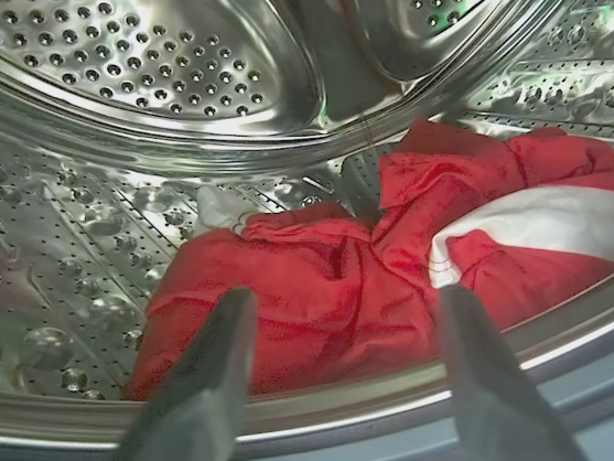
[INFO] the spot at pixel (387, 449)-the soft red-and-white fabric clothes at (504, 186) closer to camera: The spot at pixel (387, 449).
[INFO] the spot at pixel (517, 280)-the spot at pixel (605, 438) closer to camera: The spot at pixel (605, 438).
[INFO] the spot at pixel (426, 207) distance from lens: 13 inches.
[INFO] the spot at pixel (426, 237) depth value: 13 inches.
